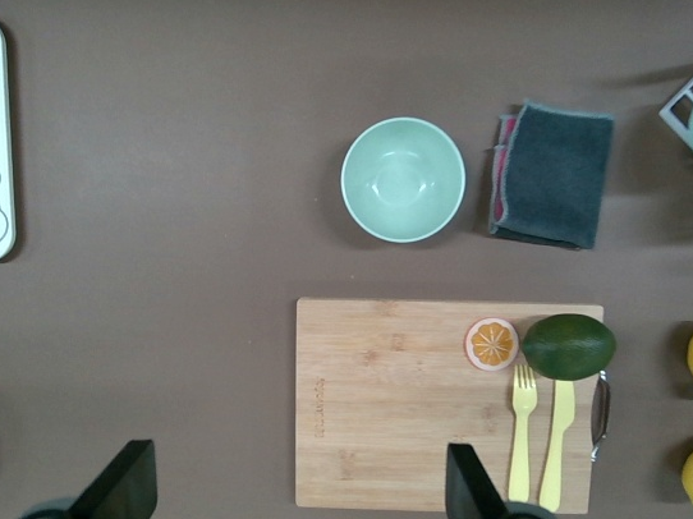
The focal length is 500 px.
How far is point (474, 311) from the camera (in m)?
0.534
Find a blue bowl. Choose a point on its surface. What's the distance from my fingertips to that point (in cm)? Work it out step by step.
Where the fingertips would meet: pixel (305, 455), depth ≈ 16.4 cm
Blue bowl: pixel (402, 171), depth ≈ 52.1 cm
Ahead = object depth − fingertip depth = 52.1 − 16.4 = 35.7 cm
Right of the fingertips ≈ 7.8 cm
Down from the fingertips ≈ -16.9 cm
Distance = √(ahead² + right² + down²) = √(35.7² + 7.8² + (-16.9)²) = 40.3 cm
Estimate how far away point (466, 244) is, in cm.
54.1
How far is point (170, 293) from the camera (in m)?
0.557
